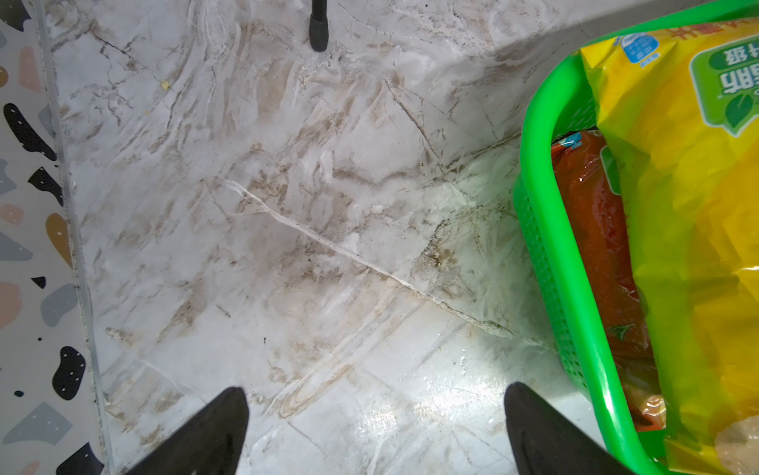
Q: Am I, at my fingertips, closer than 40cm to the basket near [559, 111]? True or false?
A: True.
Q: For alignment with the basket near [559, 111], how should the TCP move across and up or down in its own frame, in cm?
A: 10.8 right and 8.4 up
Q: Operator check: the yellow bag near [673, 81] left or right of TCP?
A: right
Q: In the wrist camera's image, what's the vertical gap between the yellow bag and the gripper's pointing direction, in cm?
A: 9.6 up
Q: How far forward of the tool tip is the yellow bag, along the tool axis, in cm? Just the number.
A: 7.4
